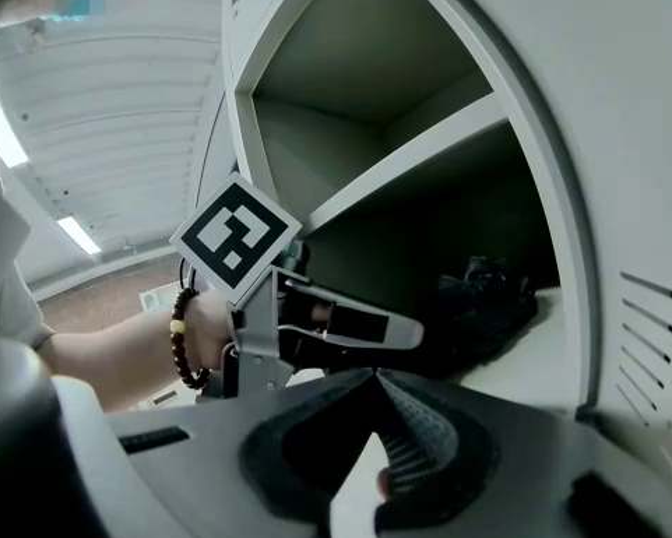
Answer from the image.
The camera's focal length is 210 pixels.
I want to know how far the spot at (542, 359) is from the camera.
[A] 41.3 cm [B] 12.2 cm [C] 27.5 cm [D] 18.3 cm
B
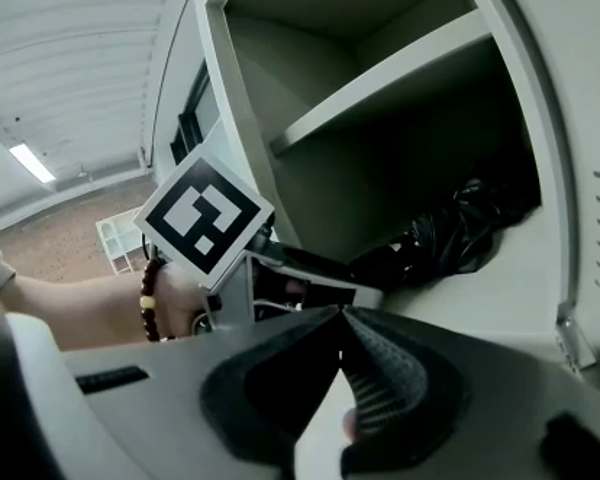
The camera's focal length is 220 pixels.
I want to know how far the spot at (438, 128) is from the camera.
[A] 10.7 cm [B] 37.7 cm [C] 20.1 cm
B
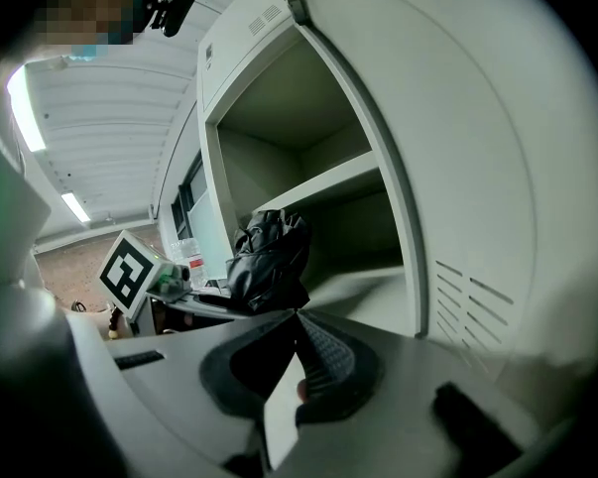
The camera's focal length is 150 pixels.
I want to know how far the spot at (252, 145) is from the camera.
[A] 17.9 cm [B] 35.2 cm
B
